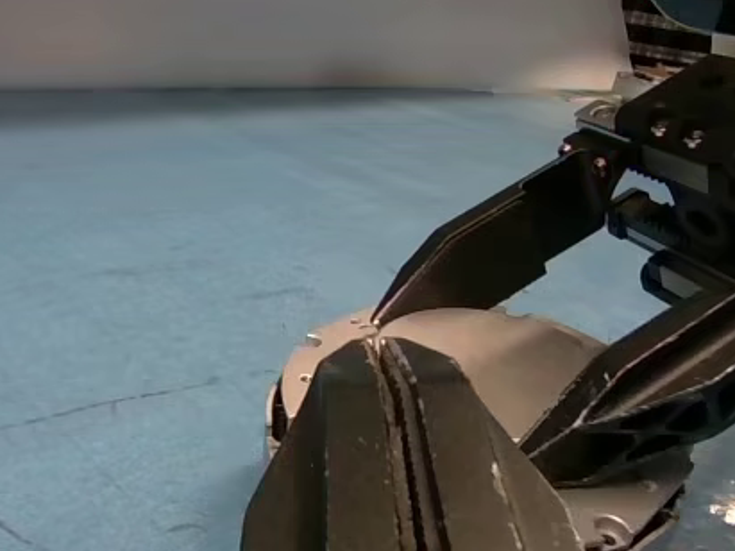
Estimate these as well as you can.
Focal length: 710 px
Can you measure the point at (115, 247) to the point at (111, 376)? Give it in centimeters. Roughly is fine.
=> It comes to 10 cm.
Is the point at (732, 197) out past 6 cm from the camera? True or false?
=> true
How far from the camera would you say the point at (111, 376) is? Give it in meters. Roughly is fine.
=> It's about 0.21 m away.
